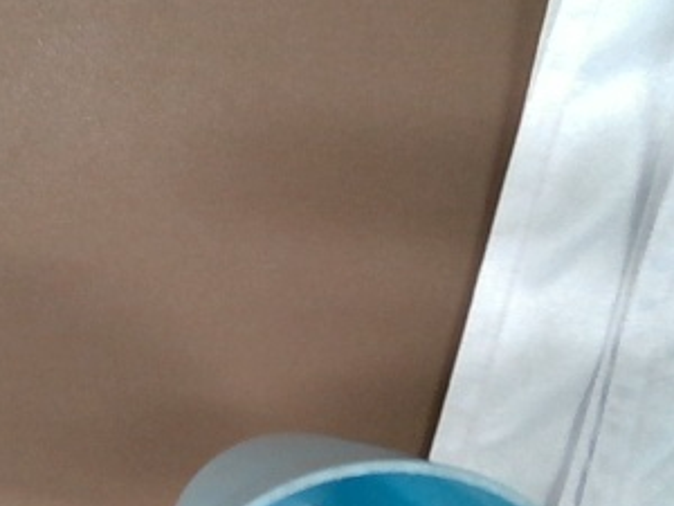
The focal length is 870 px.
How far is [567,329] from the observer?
0.271 m

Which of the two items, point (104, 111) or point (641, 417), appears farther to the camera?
point (641, 417)

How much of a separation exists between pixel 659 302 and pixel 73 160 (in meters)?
0.178

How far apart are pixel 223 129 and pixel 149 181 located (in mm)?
27

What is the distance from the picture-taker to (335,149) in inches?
10.26

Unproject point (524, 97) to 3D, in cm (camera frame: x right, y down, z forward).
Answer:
(5.2, -4.4, 26.2)

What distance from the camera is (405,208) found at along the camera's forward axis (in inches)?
10.41

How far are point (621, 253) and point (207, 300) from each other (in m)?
0.122

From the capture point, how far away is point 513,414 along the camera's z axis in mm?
274

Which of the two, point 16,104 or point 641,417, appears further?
point 641,417

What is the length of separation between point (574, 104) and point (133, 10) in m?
0.128

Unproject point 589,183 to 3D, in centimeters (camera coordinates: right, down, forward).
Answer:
(7.1, -1.9, 26.5)

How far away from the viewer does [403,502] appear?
20.1 cm

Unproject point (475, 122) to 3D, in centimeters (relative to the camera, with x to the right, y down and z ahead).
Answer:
(3.9, -3.7, 26.2)

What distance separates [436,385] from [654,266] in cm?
7.1

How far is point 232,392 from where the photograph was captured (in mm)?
269

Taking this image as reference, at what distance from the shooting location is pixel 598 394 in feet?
0.900

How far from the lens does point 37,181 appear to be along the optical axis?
0.840 ft

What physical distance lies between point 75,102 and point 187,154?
37mm

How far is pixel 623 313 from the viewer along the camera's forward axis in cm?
27.1
